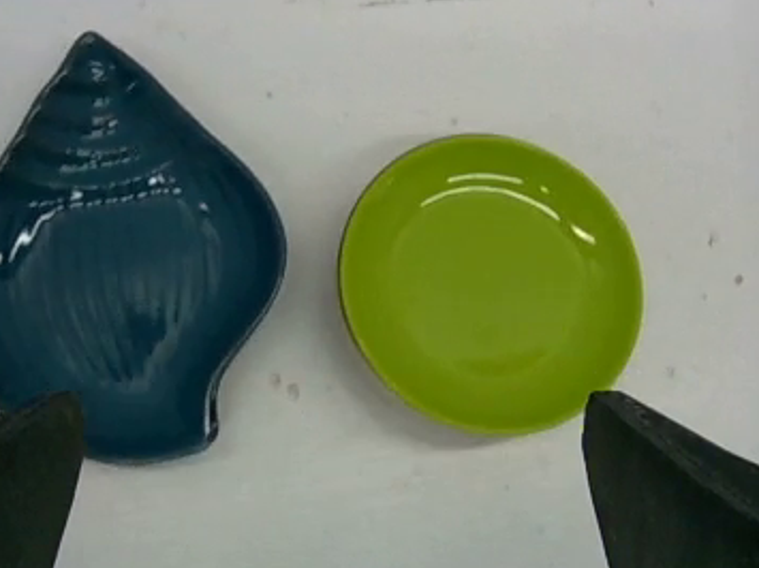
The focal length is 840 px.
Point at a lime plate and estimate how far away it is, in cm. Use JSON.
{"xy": [488, 261], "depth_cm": 43.9}
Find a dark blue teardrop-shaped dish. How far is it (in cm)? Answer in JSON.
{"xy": [116, 253], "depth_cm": 40.2}
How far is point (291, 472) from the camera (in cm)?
42.6
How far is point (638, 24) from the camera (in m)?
0.51
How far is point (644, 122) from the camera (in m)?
0.49
